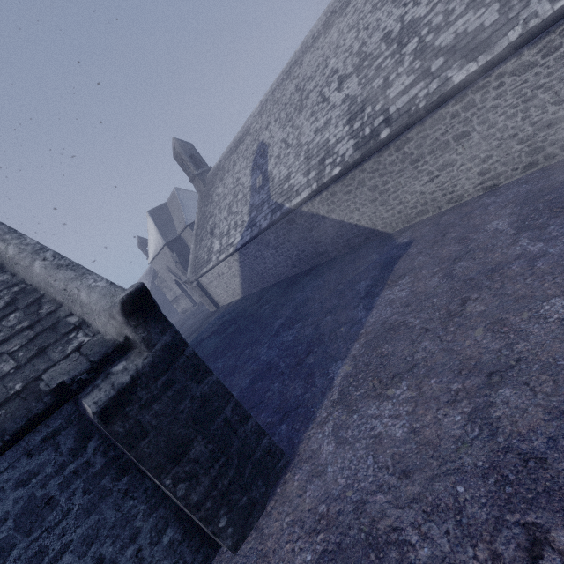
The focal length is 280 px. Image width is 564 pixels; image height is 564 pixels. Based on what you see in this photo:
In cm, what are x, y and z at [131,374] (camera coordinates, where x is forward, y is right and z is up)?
(327, -174, -107)

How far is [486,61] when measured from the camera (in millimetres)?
6469

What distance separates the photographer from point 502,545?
2.13m

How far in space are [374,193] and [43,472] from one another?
1035 cm

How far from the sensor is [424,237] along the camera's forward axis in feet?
26.5

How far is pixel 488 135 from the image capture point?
730 cm

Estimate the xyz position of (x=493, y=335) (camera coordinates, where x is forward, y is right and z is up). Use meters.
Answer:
(3.78, 2.84, -0.71)

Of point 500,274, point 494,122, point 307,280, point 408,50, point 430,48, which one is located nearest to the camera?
point 500,274

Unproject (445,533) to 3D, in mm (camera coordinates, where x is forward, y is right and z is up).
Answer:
(2396, 1389, -2138)

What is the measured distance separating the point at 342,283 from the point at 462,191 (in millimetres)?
4413

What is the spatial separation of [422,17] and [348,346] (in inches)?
389

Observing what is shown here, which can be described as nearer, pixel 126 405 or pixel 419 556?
pixel 419 556

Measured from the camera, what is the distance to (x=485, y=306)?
4.32m

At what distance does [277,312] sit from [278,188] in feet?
20.1

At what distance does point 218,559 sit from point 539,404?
412 centimetres

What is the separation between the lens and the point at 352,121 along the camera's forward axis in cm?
994

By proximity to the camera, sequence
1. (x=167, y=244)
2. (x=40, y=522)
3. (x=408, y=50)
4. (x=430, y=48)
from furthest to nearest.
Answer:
(x=167, y=244) → (x=408, y=50) → (x=430, y=48) → (x=40, y=522)

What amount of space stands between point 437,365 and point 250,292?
15.0m

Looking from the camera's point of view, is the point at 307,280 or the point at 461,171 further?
the point at 307,280

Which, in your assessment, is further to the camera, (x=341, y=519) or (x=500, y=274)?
(x=500, y=274)

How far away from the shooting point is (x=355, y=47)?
10.7 metres

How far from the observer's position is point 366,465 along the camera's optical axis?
3.36 m

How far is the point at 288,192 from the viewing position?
41.3ft
